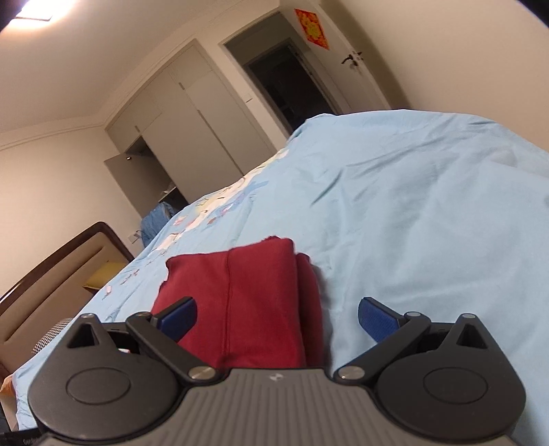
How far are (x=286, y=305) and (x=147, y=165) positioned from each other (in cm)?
402.9

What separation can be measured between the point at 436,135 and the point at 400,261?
22.2 cm

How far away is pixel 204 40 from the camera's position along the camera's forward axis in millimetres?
2326

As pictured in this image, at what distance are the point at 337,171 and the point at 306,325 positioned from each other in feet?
1.003

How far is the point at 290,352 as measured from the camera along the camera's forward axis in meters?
0.149

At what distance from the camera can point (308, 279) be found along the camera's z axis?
0.656 feet

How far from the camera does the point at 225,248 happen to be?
0.460m

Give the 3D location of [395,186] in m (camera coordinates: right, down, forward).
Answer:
(0.119, -0.053, 0.237)

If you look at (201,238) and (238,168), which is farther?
(238,168)

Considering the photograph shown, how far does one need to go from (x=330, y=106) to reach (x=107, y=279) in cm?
401.5

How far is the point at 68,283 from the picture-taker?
60.93 inches

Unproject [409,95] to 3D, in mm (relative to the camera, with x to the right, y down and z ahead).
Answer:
(1199, -1309, 1847)

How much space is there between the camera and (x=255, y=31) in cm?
247.0

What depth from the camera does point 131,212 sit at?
114.58 inches

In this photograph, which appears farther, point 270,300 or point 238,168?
point 238,168

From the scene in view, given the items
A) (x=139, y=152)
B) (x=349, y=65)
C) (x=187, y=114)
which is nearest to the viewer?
(x=349, y=65)

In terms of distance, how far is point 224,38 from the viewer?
2.312 m

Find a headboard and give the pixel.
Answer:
[58,274]
